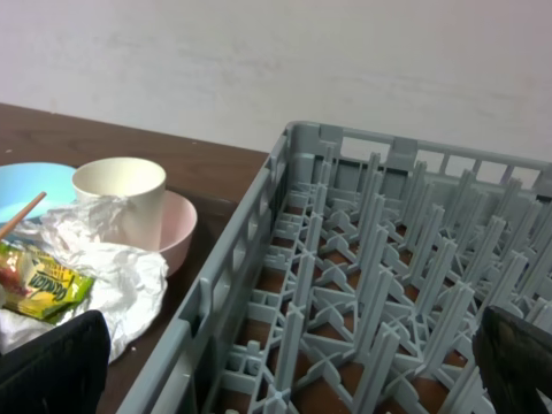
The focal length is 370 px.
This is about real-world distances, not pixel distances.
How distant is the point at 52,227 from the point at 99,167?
71 millimetres

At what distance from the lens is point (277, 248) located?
0.390m

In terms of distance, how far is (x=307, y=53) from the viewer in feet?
1.770

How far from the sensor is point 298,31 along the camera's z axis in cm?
53.0

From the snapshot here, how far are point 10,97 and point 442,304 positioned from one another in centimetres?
80.5

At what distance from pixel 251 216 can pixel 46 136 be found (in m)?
0.470

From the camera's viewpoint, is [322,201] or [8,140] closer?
[322,201]

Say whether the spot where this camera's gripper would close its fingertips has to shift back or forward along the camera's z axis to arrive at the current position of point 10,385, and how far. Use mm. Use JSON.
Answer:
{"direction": "back", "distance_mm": 30}

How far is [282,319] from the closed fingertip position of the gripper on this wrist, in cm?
21.8

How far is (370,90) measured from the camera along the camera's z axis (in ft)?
1.775

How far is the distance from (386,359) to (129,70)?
23.41 inches

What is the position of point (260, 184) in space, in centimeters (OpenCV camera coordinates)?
(-1.3, -1.9, 32.0)

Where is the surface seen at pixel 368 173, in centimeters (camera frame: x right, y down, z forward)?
(11.4, -4.2, 45.6)

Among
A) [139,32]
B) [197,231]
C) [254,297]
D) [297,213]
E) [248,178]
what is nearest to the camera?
[254,297]

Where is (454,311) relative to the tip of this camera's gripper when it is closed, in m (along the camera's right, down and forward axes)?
(0.124, 0.039, 0.164)

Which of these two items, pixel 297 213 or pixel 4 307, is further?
pixel 297 213

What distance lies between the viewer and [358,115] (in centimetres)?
56.2

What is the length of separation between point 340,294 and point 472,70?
378mm

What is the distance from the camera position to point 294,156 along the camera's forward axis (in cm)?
47.7

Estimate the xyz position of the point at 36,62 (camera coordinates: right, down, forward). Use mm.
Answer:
(-420, -254, 659)

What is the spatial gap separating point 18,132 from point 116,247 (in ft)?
1.471

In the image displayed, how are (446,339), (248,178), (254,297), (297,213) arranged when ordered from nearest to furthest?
1. (446,339)
2. (254,297)
3. (297,213)
4. (248,178)

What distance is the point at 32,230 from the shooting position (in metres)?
0.308

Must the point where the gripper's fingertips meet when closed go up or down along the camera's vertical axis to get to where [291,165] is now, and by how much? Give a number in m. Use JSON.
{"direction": "up", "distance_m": 0.087}

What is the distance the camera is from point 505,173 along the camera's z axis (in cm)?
46.3

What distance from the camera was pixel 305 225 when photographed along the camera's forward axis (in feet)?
1.431
